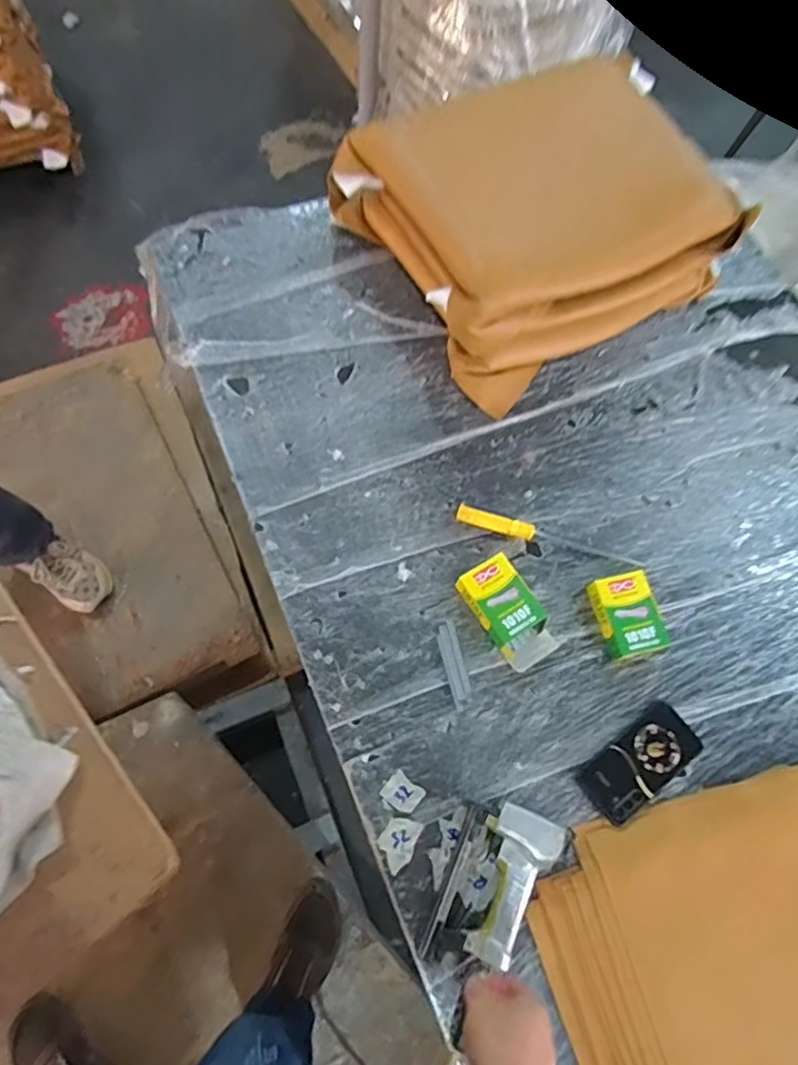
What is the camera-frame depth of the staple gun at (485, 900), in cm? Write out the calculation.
Edge pixels: (526, 809), (450, 975)
True span across the line of sight ≈ 21.6 cm
Span in the image = √((526 − 450)² + (975 − 809)²) = 183 px
Focal length ≈ 630 px
Depth = focal length × true span / span in the image = 630 × 21.6 / 183 = 74.4 cm
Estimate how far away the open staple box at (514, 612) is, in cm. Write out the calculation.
Edge pixels: (476, 566), (543, 660)
True span across the line of sight ≈ 16.0 cm
Span in the image = √((543 − 476)² + (660 − 566)²) = 115 px
Depth = focal length × true span / span in the image = 630 × 16.0 / 115 = 87.7 cm
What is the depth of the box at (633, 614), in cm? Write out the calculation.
Edge pixels: (614, 575), (643, 657)
True span across the line of sight ≈ 12.1 cm
Span in the image = √((643 − 614)² + (657 − 575)²) = 87 px
Depth = focal length × true span / span in the image = 630 × 12.1 / 87 = 87.6 cm
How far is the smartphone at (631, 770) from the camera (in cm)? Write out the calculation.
Edge pixels: (592, 806), (685, 722)
True span across the line of sight ≈ 16.3 cm
Span in the image = √((685 − 592)² + (806 − 722)²) = 125 px
Depth = focal length × true span / span in the image = 630 × 16.3 / 125 = 82.2 cm
